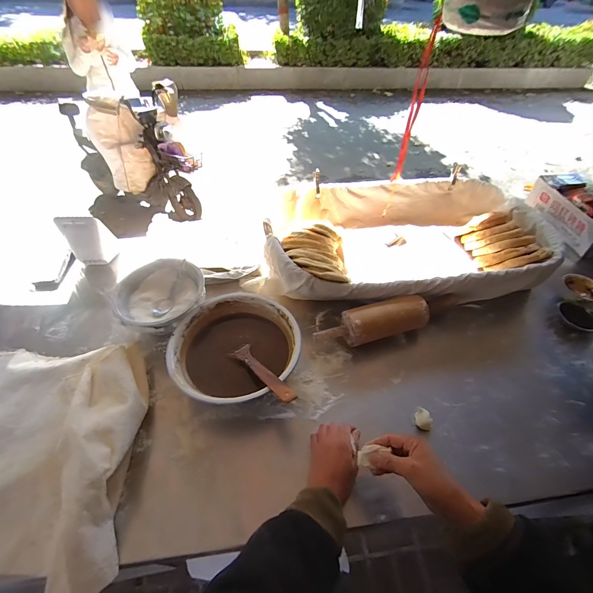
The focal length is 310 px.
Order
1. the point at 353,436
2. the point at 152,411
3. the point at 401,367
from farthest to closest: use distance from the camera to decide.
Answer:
the point at 401,367 → the point at 152,411 → the point at 353,436

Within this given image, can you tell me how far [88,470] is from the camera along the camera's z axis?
1.448ft

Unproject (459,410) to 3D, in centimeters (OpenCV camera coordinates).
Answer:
(32.3, 22.5, 60.8)

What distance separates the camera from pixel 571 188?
977 mm

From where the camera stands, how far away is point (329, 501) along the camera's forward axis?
16.16 inches

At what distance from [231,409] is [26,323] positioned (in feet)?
1.783

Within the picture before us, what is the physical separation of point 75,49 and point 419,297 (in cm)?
271.2

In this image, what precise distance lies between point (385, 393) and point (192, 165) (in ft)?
7.103

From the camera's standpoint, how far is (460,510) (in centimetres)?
36.5

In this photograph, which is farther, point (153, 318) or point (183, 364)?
point (153, 318)

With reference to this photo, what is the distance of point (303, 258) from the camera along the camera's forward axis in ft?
2.290

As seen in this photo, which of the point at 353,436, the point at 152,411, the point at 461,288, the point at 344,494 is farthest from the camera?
the point at 461,288

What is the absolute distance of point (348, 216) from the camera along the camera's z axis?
1022 millimetres

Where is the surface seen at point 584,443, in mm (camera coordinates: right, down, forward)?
(531, 271, 567)

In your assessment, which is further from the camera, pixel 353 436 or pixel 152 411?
pixel 152 411

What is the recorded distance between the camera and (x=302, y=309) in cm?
75.3

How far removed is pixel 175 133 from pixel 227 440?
2.261 metres

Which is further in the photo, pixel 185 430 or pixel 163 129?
pixel 163 129

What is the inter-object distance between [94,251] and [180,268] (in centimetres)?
28.2

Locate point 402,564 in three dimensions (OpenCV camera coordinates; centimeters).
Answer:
(39.4, 99.5, 114.1)

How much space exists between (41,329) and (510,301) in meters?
1.140

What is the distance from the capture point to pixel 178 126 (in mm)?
2197

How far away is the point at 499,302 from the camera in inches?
30.97
